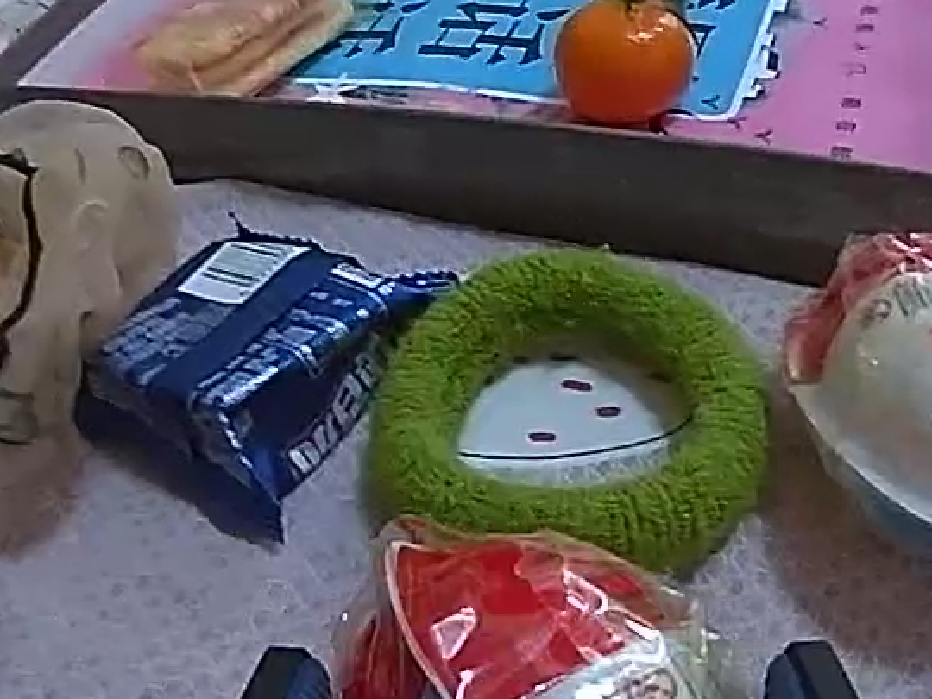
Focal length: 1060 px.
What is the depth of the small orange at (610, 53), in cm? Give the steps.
Physical size ~ 3.7 cm
Edges: (560, 35), (688, 81)
Apparent size = sqrt((688 - 560)**2 + (81 - 35)**2) = 136 px
Depth = focal length * physical size / apparent size = 1060 * 3.7 / 136 = 28.8 cm
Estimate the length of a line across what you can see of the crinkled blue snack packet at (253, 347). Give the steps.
Physical size ~ 5.7 cm
Edges: (166, 476), (321, 247)
Apparent size = sqrt((321 - 166)**2 + (476 - 247)**2) = 277 px
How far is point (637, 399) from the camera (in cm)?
21.5
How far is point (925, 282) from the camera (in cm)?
17.0
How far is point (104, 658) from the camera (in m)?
0.177
